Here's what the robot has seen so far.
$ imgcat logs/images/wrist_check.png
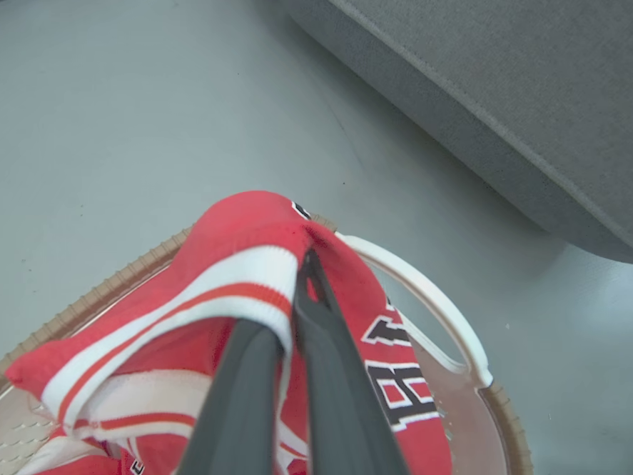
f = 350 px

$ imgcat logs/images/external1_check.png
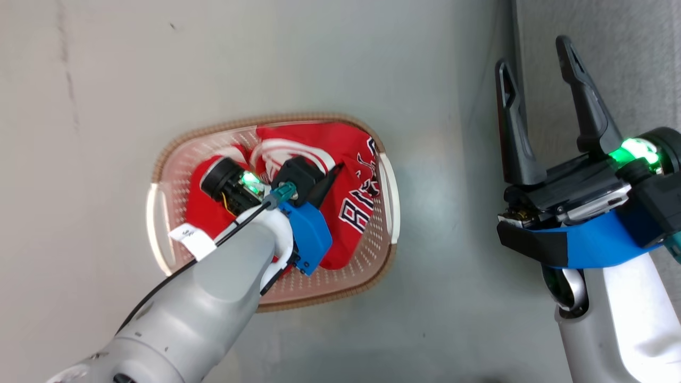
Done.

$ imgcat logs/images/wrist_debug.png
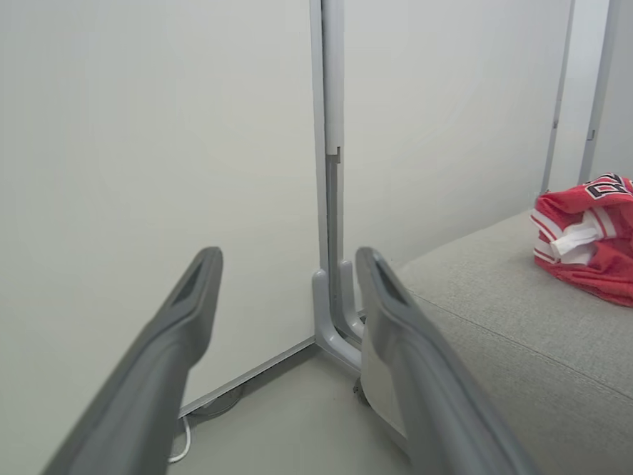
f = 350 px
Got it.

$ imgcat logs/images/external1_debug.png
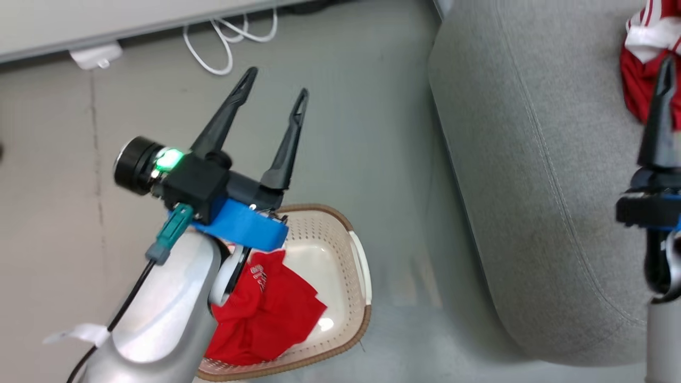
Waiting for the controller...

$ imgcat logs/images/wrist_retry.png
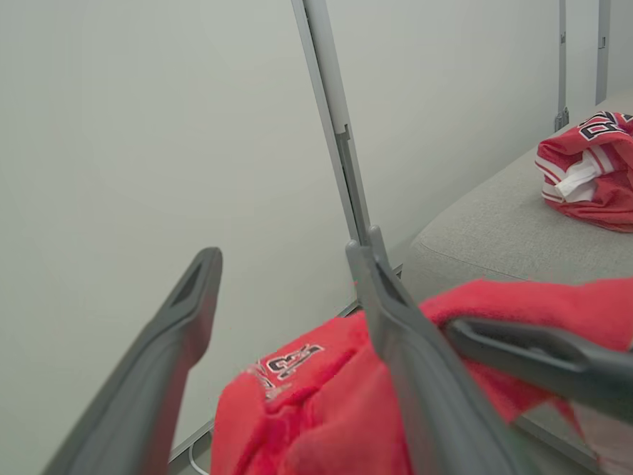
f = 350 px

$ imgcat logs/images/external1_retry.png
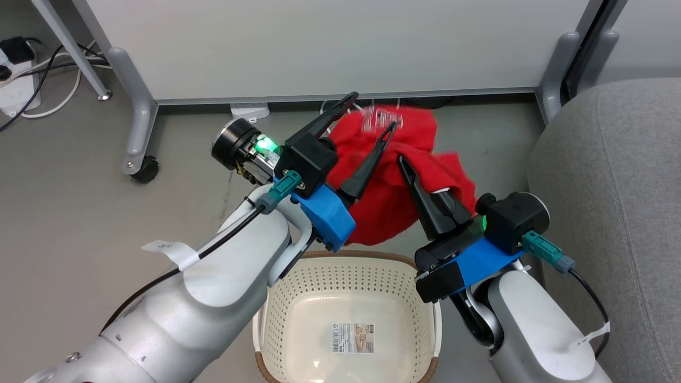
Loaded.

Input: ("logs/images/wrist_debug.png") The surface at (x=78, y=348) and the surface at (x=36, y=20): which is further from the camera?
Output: The surface at (x=78, y=348)
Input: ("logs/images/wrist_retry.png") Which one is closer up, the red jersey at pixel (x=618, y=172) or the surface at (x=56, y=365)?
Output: The red jersey at pixel (x=618, y=172)
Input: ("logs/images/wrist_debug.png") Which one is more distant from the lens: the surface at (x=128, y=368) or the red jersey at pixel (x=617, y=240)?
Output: The red jersey at pixel (x=617, y=240)
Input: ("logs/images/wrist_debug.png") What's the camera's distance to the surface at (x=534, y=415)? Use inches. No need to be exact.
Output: 14 inches
